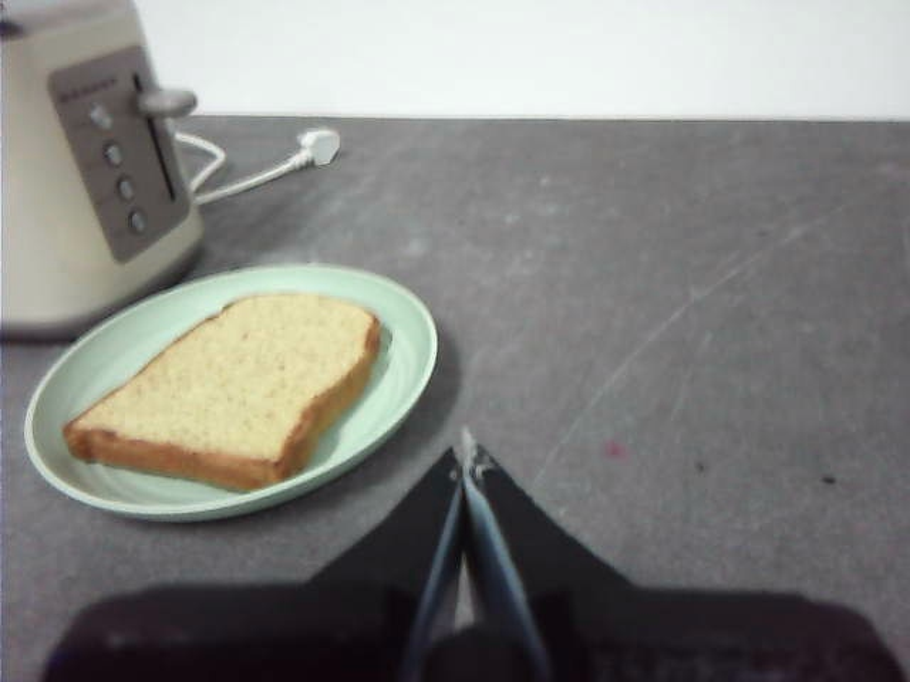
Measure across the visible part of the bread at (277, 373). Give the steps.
Actual size ≈ 14.0 cm
Edges: (152, 471), (363, 308)
Size in pixels = sqrt((363 - 152)^2 + (471 - 308)^2) = 267 px
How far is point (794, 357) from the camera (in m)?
0.343
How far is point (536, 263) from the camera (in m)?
0.447
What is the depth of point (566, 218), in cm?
50.7
